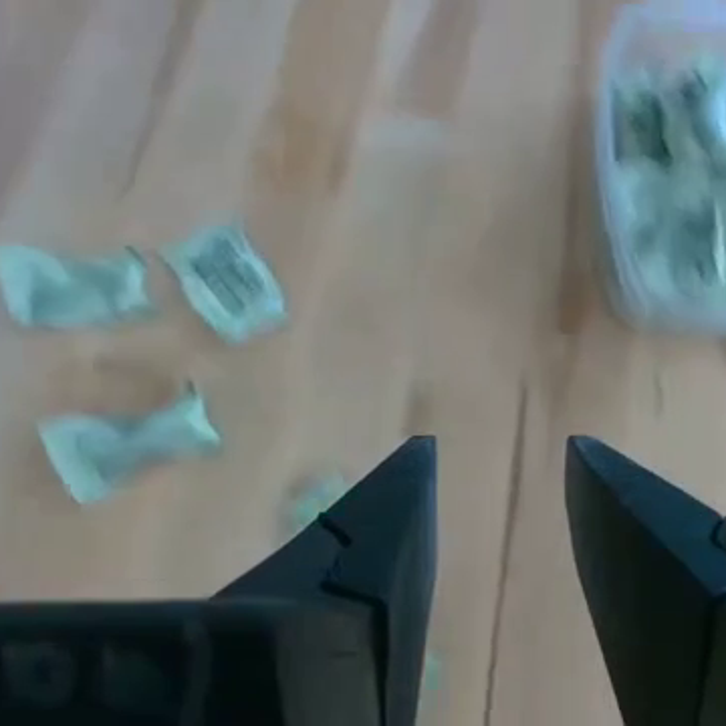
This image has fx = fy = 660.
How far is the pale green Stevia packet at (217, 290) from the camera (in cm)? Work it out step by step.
Actual span ≈ 3.2 cm
Edges: (192, 306), (262, 263)
Span in the image = √((262 - 192)² + (306 - 263)²) = 82 px
Depth = focal length × actual span / span in the image = 660 × 3.2 / 82 = 25.8 cm
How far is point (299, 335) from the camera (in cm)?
26.0
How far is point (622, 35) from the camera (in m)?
0.271
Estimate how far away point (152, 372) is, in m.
0.249
